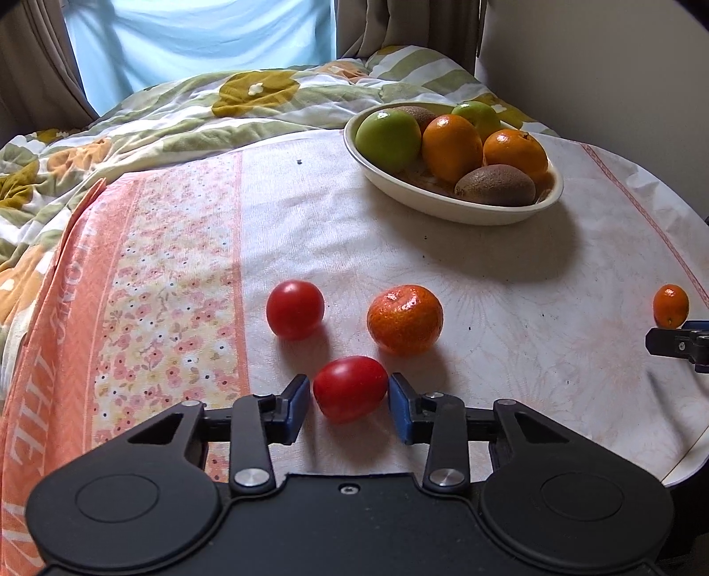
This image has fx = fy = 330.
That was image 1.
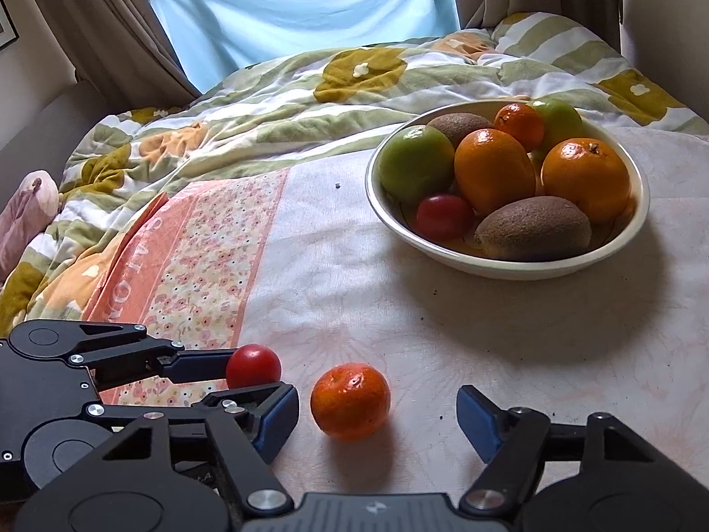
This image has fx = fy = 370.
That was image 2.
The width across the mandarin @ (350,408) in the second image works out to 3.9 cm.
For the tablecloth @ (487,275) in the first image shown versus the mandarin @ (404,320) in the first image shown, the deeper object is the tablecloth.
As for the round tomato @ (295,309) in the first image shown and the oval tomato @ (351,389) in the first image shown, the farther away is the round tomato.
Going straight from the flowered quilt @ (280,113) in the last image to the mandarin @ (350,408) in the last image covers 90.2 cm.
